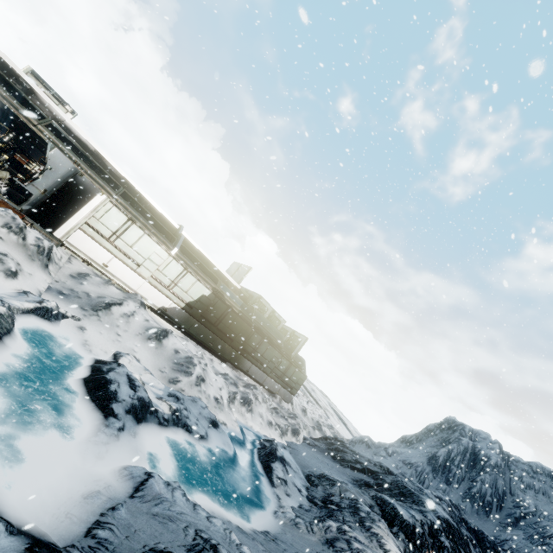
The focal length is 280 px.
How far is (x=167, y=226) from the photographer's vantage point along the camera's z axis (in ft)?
53.4

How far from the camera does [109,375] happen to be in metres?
6.27

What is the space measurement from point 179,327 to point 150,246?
4.72 m

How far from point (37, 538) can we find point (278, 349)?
18.0 m

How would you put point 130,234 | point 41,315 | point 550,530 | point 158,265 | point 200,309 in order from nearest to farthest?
point 41,315, point 130,234, point 158,265, point 200,309, point 550,530

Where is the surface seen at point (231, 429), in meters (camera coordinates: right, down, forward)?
(-1.69, 5.68, 10.30)

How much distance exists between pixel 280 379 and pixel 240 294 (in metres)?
6.99

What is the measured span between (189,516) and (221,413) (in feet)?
21.8

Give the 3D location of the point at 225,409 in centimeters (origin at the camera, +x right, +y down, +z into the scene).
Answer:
(-202, 521, 1087)

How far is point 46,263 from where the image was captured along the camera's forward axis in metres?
9.15

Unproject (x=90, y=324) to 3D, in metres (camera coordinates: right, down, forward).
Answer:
(-5.71, 1.47, 8.48)

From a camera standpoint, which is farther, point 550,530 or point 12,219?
point 550,530

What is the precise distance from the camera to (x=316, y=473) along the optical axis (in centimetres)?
1215

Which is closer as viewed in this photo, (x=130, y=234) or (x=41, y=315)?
(x=41, y=315)

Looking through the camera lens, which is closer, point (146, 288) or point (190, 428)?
point (190, 428)

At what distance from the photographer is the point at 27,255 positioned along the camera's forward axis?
8.52 meters

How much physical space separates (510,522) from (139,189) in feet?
120

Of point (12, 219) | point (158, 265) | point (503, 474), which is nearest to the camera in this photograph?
point (12, 219)

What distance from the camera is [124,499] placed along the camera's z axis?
3814 millimetres

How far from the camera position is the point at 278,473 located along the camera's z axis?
8.91 meters

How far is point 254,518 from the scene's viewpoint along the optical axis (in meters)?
6.16

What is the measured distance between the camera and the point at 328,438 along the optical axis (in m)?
19.3

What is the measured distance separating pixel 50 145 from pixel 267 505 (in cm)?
1405
